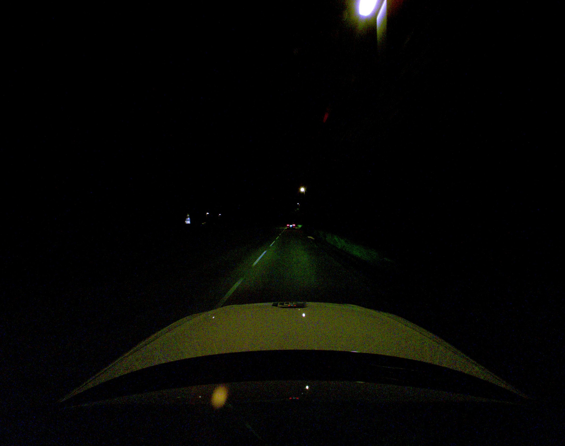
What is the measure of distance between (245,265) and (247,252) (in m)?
3.63

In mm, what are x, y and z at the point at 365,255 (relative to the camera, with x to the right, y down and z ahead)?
(2648, 1134, 7134)

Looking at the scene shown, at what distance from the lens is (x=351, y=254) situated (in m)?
8.65

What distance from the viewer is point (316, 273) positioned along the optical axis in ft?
21.0

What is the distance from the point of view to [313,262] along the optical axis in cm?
802

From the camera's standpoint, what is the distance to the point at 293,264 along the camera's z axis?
7762 millimetres

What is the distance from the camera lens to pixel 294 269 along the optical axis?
6.97m

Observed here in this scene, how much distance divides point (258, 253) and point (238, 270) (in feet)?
12.7

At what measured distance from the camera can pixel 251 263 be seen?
26.7 ft

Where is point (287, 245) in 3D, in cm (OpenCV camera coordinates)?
(9, 159, 1405)

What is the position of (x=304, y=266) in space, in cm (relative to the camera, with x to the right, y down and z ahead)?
(62, 154, 740)

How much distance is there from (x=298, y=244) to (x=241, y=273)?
845 centimetres

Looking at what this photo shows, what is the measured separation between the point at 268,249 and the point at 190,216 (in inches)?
235

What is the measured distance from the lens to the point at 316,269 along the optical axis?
22.3ft

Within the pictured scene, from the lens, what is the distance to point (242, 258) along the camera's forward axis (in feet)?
31.1

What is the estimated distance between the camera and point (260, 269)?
700cm
